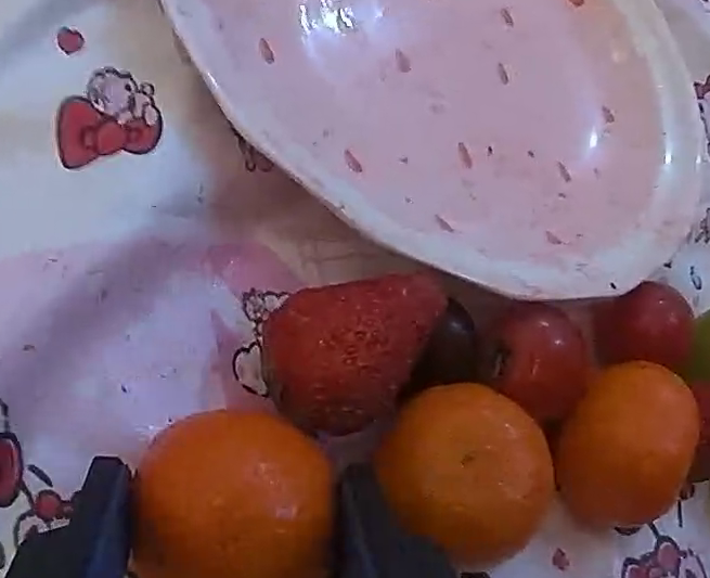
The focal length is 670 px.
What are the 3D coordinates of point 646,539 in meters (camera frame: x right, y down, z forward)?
(0.089, 0.071, 0.174)

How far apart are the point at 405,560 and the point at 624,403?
0.09 metres

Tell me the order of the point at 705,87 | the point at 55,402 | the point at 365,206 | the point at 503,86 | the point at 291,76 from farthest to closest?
the point at 705,87 > the point at 503,86 > the point at 291,76 > the point at 365,206 > the point at 55,402

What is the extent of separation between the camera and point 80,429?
0.13 meters

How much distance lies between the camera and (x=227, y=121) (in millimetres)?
160

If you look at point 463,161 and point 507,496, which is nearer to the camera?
point 507,496

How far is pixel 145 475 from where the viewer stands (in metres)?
0.11

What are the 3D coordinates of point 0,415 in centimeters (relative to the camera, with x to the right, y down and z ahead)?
(-7.0, 2.5, 11.7)

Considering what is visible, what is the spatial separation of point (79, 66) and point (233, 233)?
0.06 m

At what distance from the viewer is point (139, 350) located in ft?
0.46

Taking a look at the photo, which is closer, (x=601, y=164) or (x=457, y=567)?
(x=457, y=567)

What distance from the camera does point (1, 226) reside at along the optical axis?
0.434 ft

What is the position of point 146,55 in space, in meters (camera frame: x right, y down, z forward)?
(-0.053, -0.062, 0.162)

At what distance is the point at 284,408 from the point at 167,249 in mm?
45

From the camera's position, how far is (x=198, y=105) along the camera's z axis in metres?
0.16

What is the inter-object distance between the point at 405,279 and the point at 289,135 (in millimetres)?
51

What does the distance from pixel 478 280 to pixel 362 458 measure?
1.94 inches

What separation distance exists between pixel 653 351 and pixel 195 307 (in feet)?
0.42

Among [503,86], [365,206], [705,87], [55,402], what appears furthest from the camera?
[705,87]

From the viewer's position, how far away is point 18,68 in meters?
0.15

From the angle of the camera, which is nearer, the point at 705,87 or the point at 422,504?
the point at 422,504

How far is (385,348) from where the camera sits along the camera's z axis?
0.462 feet

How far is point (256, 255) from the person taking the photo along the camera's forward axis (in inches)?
6.43
